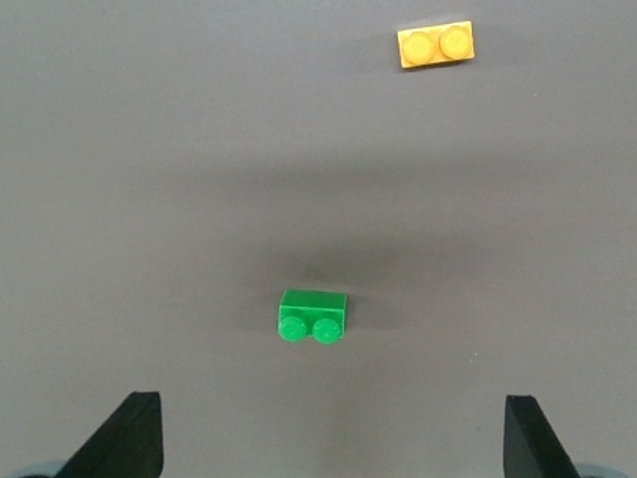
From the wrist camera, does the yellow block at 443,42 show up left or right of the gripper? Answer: Right!
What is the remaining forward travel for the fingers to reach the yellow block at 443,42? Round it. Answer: 13 inches.
